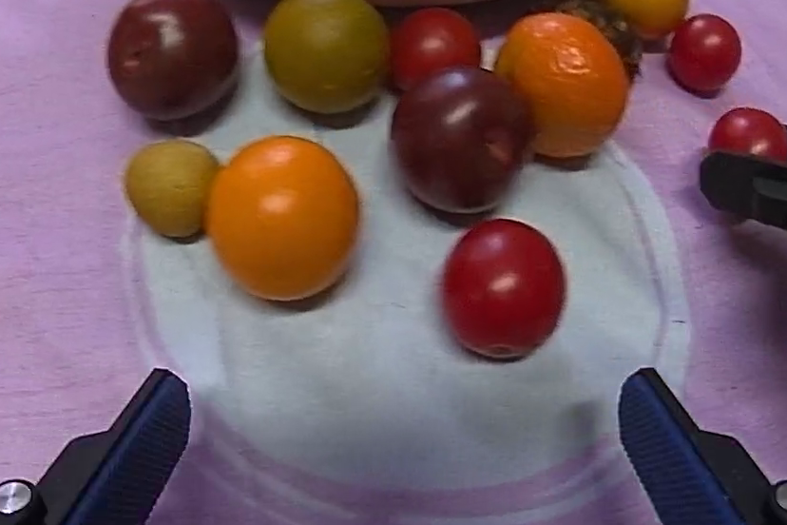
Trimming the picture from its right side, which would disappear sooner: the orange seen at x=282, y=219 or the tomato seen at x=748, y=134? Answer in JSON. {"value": "the tomato"}
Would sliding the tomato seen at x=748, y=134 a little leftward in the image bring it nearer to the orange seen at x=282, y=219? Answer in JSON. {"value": "yes"}
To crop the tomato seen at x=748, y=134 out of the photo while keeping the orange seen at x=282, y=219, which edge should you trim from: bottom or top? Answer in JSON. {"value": "top"}
